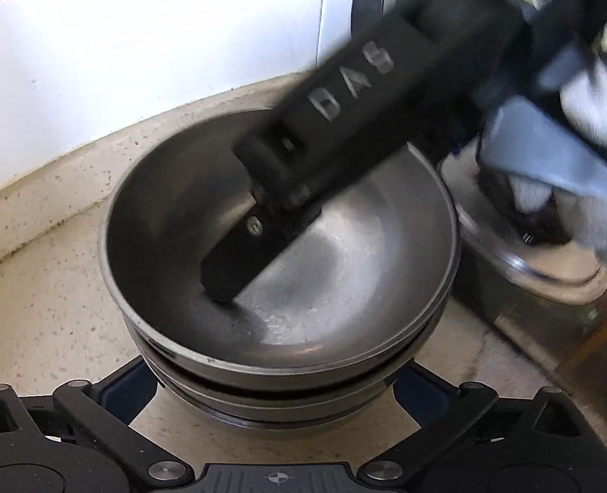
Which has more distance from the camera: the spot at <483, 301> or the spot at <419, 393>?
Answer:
spot at <483, 301>
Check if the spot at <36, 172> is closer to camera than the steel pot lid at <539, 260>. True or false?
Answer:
true
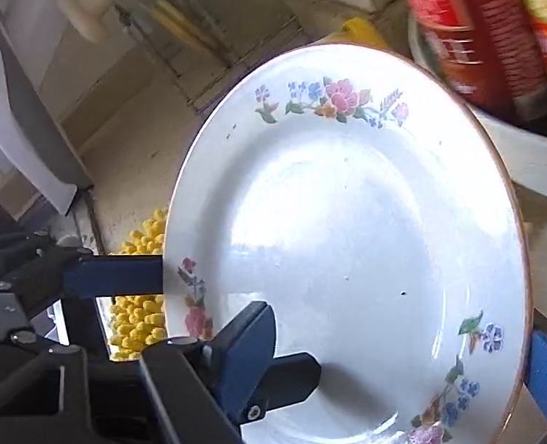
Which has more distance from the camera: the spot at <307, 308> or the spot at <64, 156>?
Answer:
spot at <64, 156>
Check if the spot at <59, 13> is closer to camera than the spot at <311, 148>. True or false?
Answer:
false
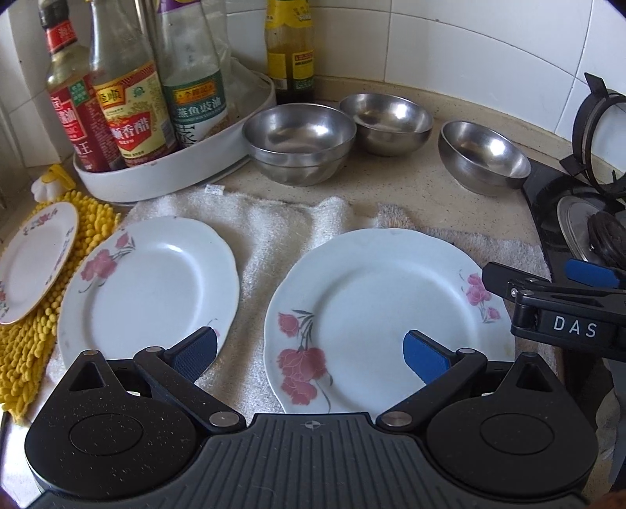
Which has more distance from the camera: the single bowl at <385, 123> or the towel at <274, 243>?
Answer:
single bowl
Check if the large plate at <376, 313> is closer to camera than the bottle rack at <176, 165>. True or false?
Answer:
true
